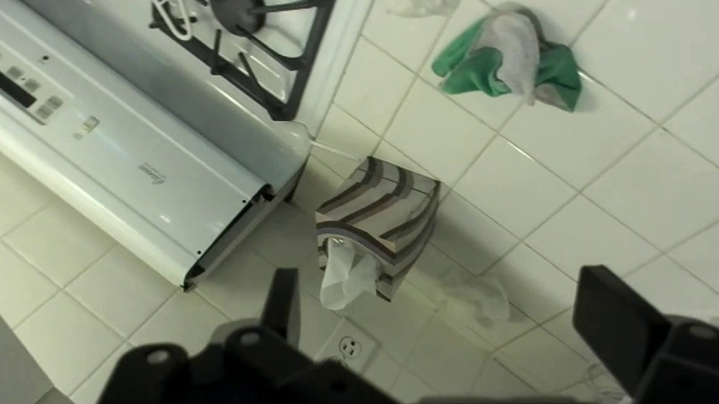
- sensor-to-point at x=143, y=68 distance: 0.751 m
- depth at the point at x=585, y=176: 0.539 m
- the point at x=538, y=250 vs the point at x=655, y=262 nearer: the point at x=655, y=262
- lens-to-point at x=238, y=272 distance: 0.741 m
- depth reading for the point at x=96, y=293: 0.673 m
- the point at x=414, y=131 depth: 0.630 m
